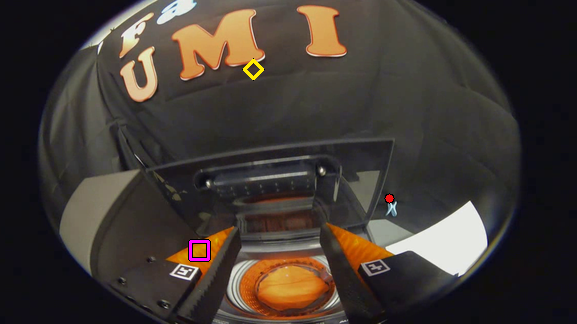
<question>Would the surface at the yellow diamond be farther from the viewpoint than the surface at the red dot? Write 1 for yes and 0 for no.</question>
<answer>0</answer>
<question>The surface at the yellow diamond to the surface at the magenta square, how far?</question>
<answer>distance from the surface at the yellow diamond to the surface at the magenta square is roughly 71.4 cm</answer>
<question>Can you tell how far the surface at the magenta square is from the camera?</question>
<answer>The camera sees the surface at the magenta square at a depth of 8.9 cm.</answer>
